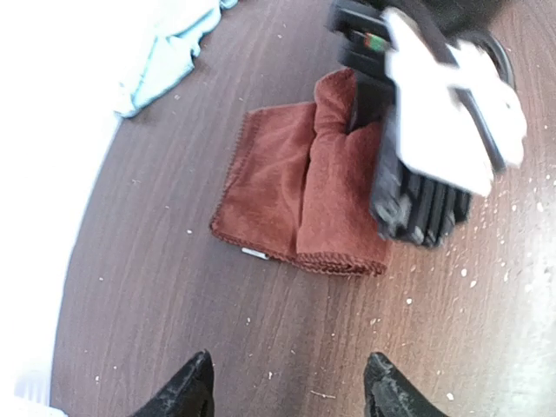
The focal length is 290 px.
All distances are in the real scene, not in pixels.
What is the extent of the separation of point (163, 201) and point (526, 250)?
0.35 m

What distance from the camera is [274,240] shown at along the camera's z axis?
0.23 m

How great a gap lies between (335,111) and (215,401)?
0.26 meters

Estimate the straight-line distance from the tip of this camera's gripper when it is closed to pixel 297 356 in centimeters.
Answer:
11.6

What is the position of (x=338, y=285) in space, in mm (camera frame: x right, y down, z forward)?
(38, 49, 203)

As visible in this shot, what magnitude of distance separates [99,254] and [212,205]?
0.716ft

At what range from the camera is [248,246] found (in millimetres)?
236

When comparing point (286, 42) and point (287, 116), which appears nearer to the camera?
point (287, 116)

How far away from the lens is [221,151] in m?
0.30

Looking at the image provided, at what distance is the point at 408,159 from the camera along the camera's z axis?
85 millimetres

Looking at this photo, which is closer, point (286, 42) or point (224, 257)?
point (224, 257)

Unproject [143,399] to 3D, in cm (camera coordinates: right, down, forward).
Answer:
(-15.2, 19.5, 24.8)

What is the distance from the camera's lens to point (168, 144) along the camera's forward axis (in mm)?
354

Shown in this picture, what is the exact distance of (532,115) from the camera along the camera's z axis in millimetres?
167

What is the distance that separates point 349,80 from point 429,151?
0.14 meters

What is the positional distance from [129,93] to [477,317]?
519mm

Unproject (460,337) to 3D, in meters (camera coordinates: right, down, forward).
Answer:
(0.112, 0.077, 0.154)

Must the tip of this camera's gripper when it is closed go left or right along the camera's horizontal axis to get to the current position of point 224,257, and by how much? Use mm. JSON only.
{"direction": "left", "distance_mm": 56}

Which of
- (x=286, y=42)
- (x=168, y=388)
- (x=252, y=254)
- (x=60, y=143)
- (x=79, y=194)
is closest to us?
(x=168, y=388)

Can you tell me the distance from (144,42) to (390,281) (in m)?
0.58

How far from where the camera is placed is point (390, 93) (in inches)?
5.27

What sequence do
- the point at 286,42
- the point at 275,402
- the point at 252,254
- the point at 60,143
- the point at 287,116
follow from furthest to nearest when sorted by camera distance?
the point at 60,143 > the point at 286,42 > the point at 287,116 > the point at 252,254 > the point at 275,402

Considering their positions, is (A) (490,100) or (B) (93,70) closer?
(A) (490,100)

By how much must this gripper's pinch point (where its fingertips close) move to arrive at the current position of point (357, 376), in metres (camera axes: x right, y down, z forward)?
(0.048, 0.056, 0.082)

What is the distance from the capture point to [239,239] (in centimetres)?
23.7

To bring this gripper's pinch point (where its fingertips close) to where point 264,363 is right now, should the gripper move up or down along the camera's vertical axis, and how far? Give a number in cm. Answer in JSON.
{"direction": "down", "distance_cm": 6.0}

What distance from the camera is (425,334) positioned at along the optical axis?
0.543 ft
